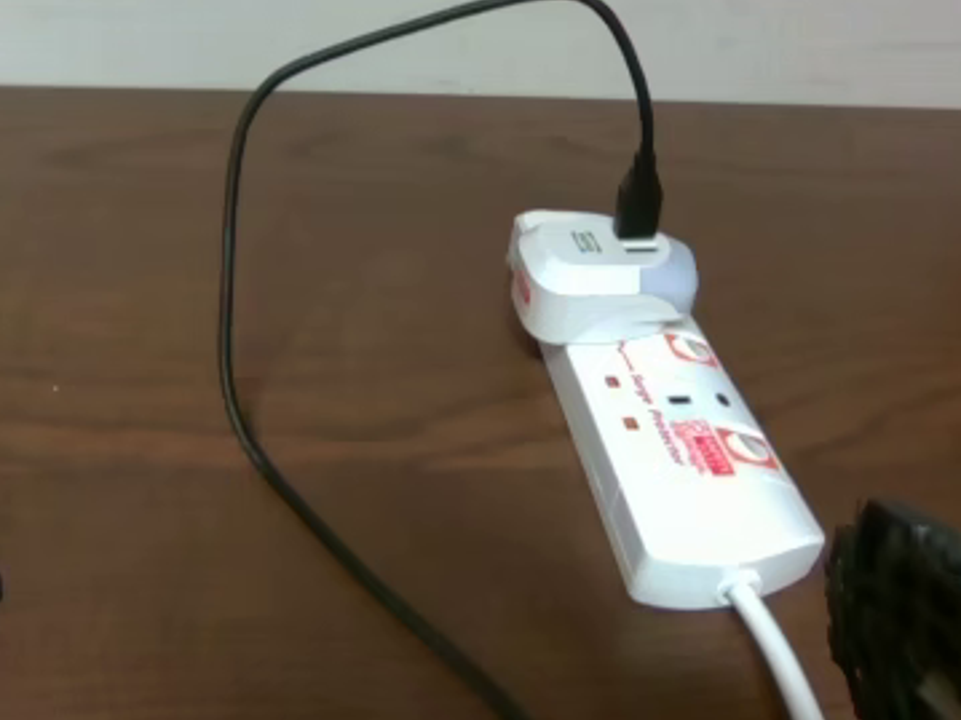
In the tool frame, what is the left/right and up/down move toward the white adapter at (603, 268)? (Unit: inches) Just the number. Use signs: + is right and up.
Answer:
3.3, -2.7
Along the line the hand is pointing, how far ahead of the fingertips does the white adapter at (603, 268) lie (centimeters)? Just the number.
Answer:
23.9
